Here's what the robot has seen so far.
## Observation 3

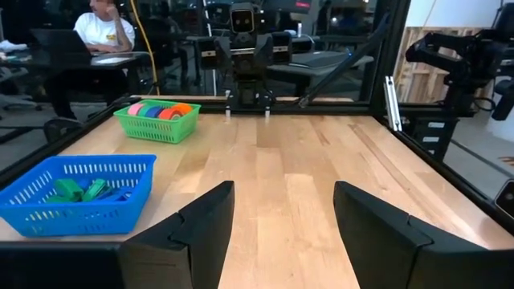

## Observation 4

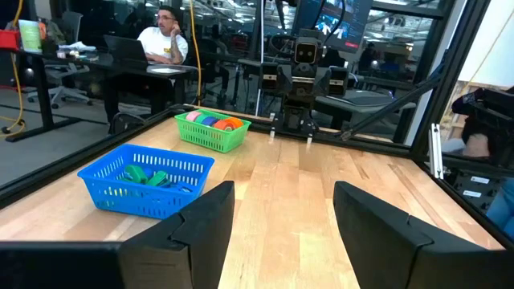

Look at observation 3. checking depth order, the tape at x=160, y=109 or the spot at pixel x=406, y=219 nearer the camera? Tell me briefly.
The spot at pixel x=406, y=219, by the look of it.
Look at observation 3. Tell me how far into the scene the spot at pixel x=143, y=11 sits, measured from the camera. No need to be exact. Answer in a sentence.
The camera is 3.0 metres from the spot at pixel x=143, y=11.
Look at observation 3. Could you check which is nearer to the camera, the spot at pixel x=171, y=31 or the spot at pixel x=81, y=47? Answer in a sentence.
The spot at pixel x=81, y=47 is nearer the lens.
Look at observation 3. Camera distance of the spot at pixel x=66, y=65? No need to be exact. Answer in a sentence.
I'd estimate 1.7 metres.
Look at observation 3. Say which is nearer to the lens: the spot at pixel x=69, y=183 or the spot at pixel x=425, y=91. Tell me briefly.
The spot at pixel x=69, y=183, by the look of it.
